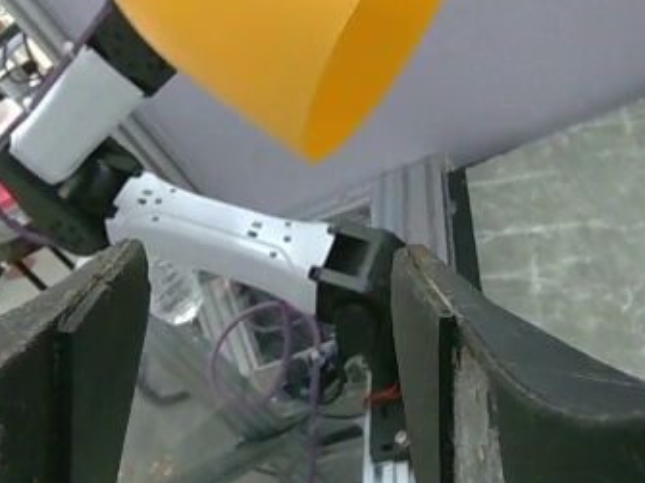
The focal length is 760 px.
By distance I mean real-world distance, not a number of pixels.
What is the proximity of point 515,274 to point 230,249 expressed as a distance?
0.895 feet

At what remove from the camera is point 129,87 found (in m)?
0.52

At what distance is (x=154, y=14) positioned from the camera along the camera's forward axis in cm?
19.5

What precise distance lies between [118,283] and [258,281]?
51.1 centimetres

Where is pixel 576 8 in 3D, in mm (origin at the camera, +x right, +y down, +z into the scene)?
(262, -240, 765)

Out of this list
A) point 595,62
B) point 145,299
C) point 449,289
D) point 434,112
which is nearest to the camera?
point 449,289

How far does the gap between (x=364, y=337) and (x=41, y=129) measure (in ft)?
0.97

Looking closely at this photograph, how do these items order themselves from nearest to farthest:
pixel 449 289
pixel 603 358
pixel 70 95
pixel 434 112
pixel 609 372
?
pixel 609 372
pixel 449 289
pixel 70 95
pixel 603 358
pixel 434 112

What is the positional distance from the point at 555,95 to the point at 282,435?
0.78 metres

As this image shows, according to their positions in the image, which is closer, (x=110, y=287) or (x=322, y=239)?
(x=110, y=287)

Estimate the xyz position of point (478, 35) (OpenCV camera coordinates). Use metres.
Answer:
(0.166, -0.220, 0.794)

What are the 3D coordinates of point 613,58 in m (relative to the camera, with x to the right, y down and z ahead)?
(0.311, -0.196, 0.801)

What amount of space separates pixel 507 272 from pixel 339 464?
0.85 meters

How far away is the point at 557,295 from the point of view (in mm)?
677

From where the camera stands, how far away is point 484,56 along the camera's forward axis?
810 millimetres

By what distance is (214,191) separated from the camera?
3.175 ft

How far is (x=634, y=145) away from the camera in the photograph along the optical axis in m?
0.75

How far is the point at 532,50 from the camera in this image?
0.80 meters

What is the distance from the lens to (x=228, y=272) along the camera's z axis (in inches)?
25.43

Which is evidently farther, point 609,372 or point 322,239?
point 322,239

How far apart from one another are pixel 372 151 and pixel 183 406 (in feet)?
3.79

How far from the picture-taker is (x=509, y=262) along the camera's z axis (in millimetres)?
731

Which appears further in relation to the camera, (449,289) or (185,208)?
(185,208)
